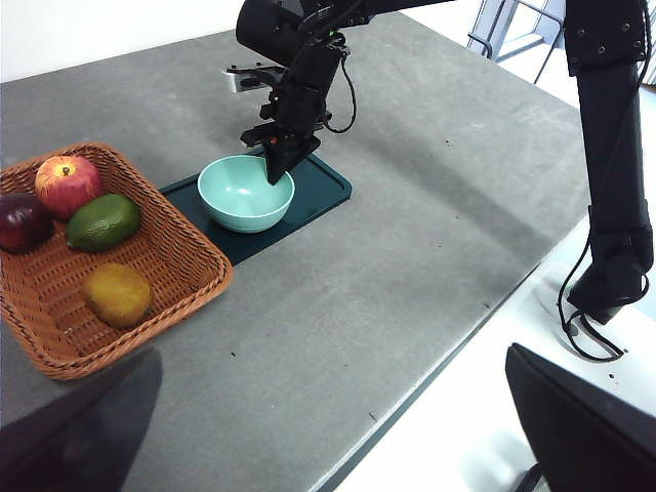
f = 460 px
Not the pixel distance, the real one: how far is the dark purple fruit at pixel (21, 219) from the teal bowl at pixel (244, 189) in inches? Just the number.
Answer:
10.2
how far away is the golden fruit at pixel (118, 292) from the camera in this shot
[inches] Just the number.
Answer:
18.2
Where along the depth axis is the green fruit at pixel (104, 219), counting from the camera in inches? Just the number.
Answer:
20.4
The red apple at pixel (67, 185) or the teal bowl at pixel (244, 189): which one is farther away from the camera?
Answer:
teal bowl
